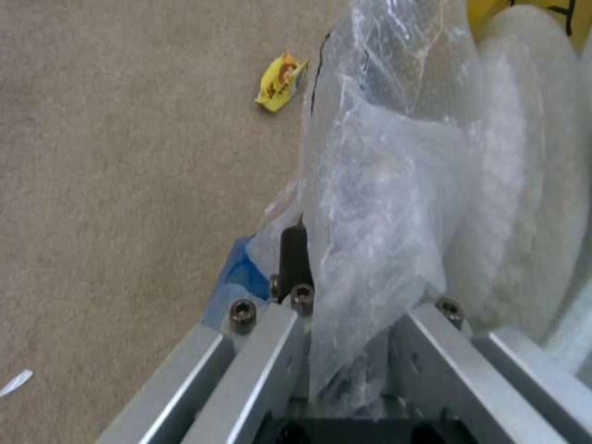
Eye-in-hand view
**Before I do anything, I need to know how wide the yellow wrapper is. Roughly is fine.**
2 inches

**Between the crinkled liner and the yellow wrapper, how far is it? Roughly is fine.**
16 inches

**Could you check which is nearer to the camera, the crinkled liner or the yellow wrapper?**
The crinkled liner

